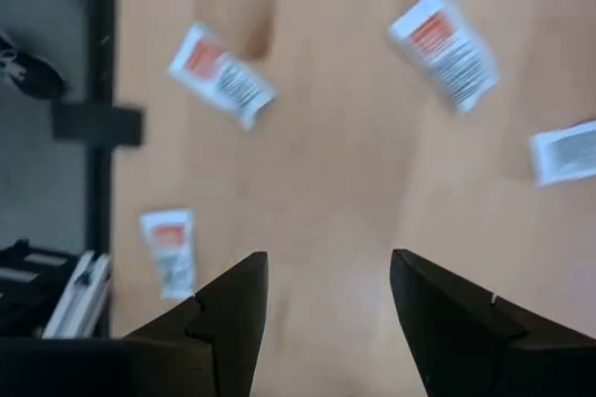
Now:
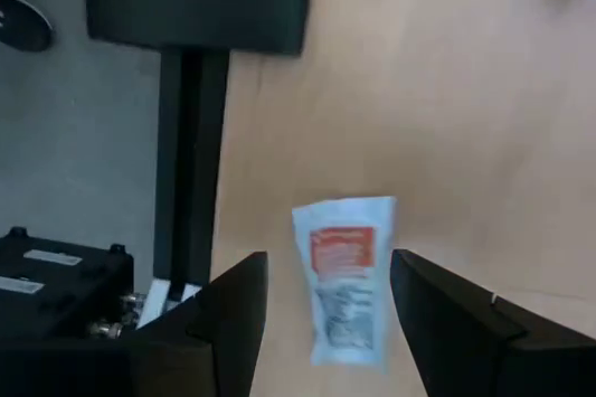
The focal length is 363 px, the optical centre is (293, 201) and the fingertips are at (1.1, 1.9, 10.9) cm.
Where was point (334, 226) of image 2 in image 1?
[164, 224]
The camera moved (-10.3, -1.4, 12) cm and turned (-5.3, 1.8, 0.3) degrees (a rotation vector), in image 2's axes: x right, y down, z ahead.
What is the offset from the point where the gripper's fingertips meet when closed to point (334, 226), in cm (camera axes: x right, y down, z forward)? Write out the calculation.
Match in image 1: (164, 224)
Lens distortion: small
Corrected for the turn = (164, 224) rotated by (5.3, -1.8, -0.3) degrees = (151, 191)
Parallax in x = 151 - 334 = -183 px
Pixels from centre = 151 - 293 = -142 px
Depth = (focal length · move right - pixels from centre · move ahead) / parallax = (363 · (-10.3) - (-142) · 12) / (-183) = (-3738.9 - (-1704)) / (-183) = -2034.9 / (-183) = 11.1 cm
Right of the camera = (x - centre x) · depth / focal length = (334 - 293) · 11.1 / 363 = 1.3 cm
Down from the camera = (y - centre y) · depth / focal length = (226 - 201) · 11.1 / 363 = 0.8 cm
From the fingertips = (right, down, depth) - fingertips = (1.3, 0.8, 11.1) - (1.1, 1.9, 10.9) = (0.2, -1.1, 0.2) cm
Between the fingers? maybe
